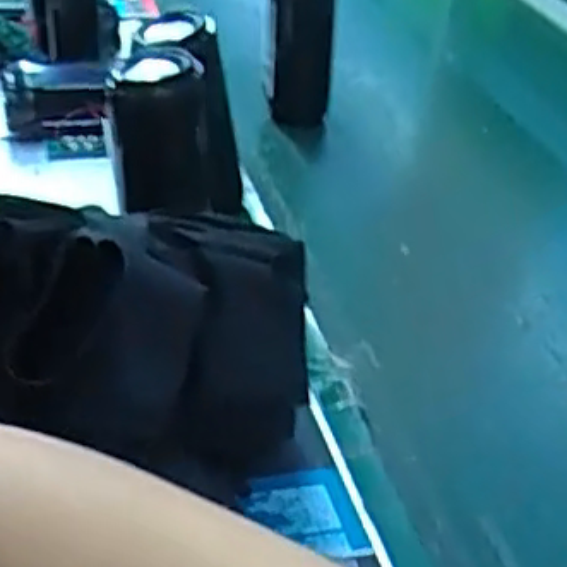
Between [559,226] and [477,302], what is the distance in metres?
0.109

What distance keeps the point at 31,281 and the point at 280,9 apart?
55.2cm

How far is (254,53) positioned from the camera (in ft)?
2.900

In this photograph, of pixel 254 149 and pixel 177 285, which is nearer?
pixel 177 285

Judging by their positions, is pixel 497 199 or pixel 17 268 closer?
pixel 17 268

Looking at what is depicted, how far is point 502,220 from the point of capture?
3.163ft

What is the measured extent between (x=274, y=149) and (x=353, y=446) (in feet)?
1.339

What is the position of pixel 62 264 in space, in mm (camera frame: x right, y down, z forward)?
(-86, -7, 388)

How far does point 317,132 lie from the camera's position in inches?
35.72

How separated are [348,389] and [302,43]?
0.420 metres

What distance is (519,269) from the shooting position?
96.3 cm

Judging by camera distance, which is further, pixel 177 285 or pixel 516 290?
pixel 516 290

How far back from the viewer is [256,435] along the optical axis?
0.442 metres

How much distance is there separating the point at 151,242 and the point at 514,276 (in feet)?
1.930

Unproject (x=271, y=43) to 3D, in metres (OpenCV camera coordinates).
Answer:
(-0.011, -0.208, 0.892)

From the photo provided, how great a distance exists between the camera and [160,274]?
410mm

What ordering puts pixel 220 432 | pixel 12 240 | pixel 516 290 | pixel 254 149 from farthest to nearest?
pixel 516 290 → pixel 254 149 → pixel 220 432 → pixel 12 240

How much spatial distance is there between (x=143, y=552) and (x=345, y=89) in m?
0.726

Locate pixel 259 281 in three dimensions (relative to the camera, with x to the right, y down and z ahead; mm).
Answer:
(-10, -1, 419)

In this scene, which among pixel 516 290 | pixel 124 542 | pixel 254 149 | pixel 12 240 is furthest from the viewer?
pixel 516 290

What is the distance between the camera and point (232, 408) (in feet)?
1.426

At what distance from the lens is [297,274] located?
0.427 meters

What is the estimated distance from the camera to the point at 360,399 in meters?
0.591
